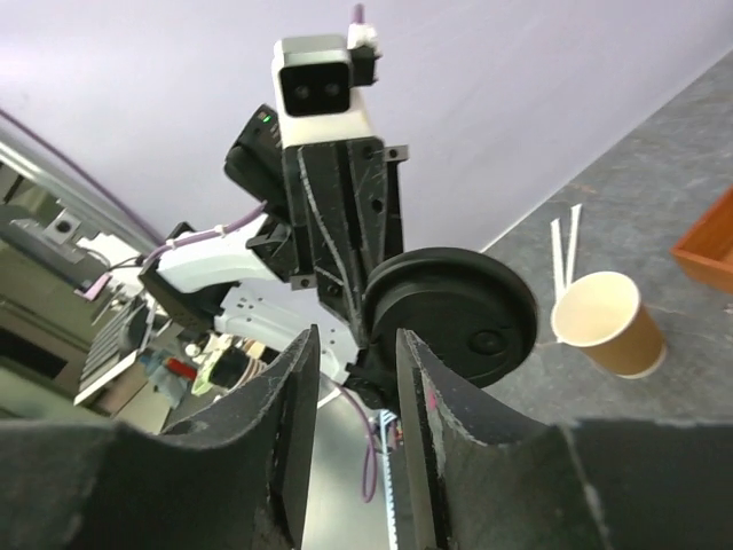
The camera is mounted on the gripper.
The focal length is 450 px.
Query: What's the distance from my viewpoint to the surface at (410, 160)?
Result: Approximately 0.799 meters.
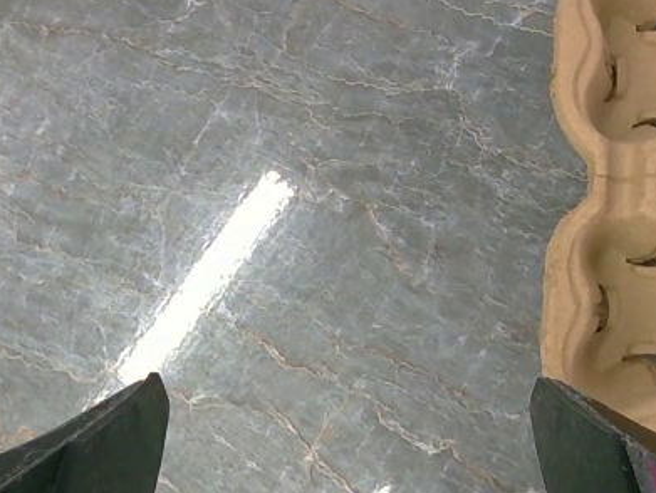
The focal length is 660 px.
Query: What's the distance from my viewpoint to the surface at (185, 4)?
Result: Approximately 0.364 meters.
